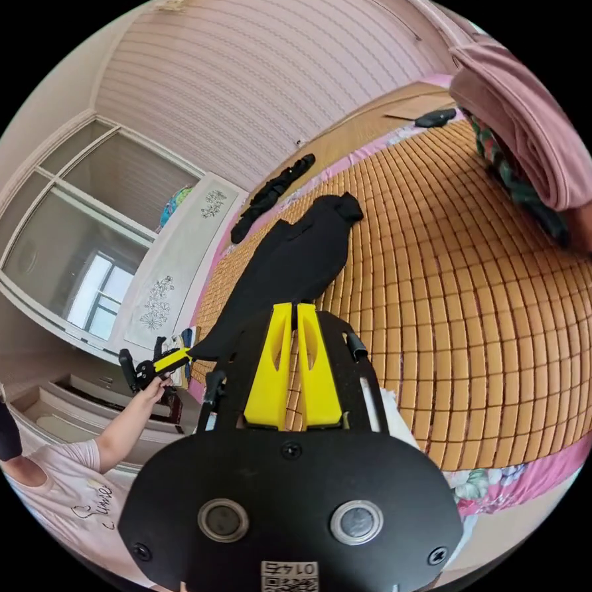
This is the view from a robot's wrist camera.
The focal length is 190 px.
**Question:** Roughly how far is point x=318, y=156 from point x=208, y=256 in the actual scene (millimeters)? A rough figure will do.
**Answer:** 1001 millimetres

**Question:** How much further away from here is point x=216, y=222 than point x=233, y=245 (millimeters)? A rough figure will do.
**Answer:** 283 millimetres

**Question:** Depth order question: does point x=344, y=206 come after point x=354, y=301 going away from the camera? (Y/N)
**Answer:** Y

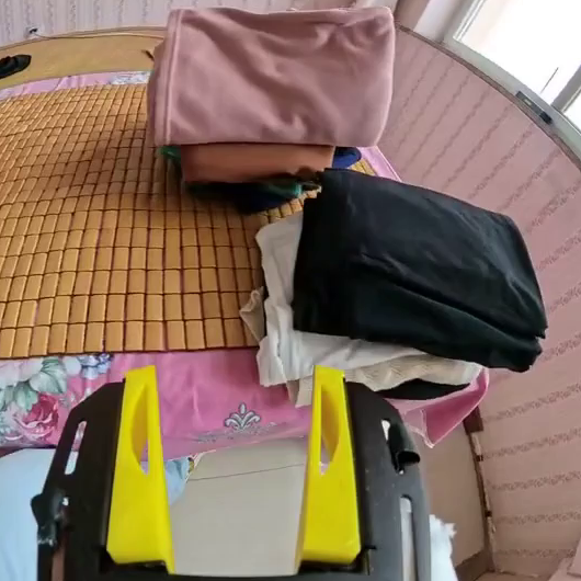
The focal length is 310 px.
**Question:** Roughly how far is point x=317, y=107 from point x=24, y=236 in the actual scene (millimeters)? A rough figure will do.
**Answer:** 425 millimetres

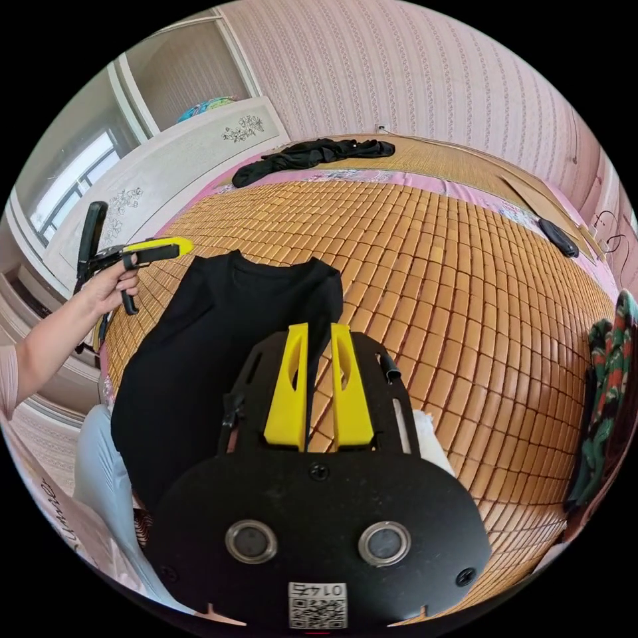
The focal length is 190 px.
**Question:** Roughly how far is point x=190, y=373 from point x=378, y=413 in the actual scene (millimeters)? A rough figure will do.
**Answer:** 263 millimetres

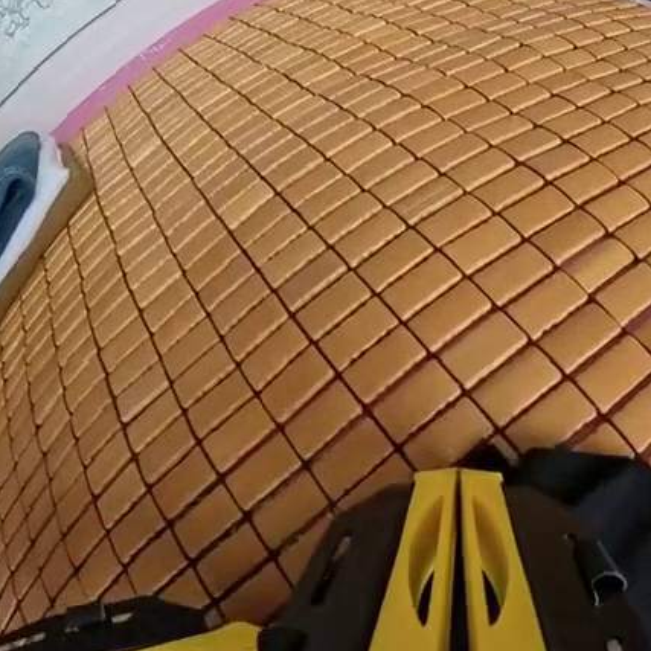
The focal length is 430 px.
**Question:** Roughly how far is point x=229, y=176 from point x=340, y=232 in the actual scene (millimeters)? A rough figure will do.
**Answer:** 114 millimetres

